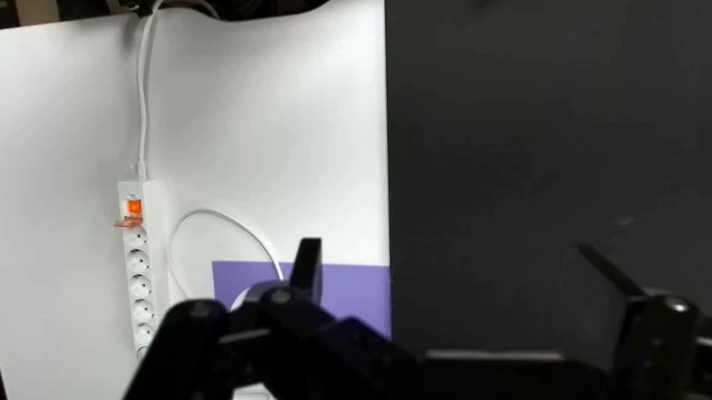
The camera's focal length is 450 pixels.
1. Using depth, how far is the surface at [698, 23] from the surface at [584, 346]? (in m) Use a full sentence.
The surface at [698, 23] and the surface at [584, 346] are 0.464 meters apart.
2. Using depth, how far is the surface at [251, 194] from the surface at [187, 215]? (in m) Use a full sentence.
The surface at [251, 194] and the surface at [187, 215] are 0.115 meters apart.
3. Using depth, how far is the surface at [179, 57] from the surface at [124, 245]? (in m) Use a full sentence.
The surface at [179, 57] and the surface at [124, 245] are 0.308 meters apart.
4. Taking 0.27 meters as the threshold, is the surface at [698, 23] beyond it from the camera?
Yes
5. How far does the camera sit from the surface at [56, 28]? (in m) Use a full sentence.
Measured from the camera, the surface at [56, 28] is 0.699 meters away.
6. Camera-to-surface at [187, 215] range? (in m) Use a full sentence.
The camera's distance to the surface at [187, 215] comes out to 0.725 meters.
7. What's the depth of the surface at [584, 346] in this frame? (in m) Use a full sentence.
From where the picture was taken, the surface at [584, 346] is about 0.667 meters away.
